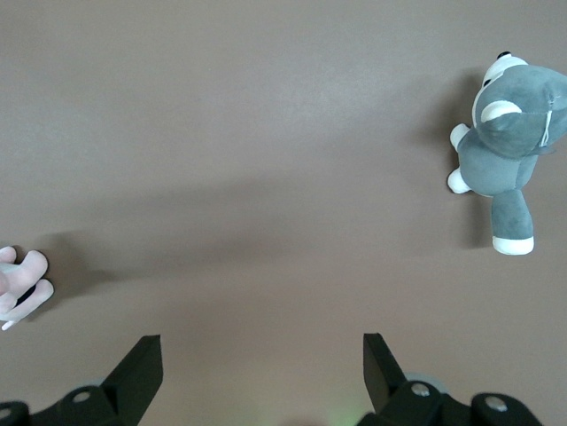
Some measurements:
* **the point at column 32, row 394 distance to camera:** 0.661 m
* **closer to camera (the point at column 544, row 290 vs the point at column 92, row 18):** The point at column 92, row 18
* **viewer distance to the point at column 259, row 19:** 0.517 m
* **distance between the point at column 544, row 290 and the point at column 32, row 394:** 0.983 m
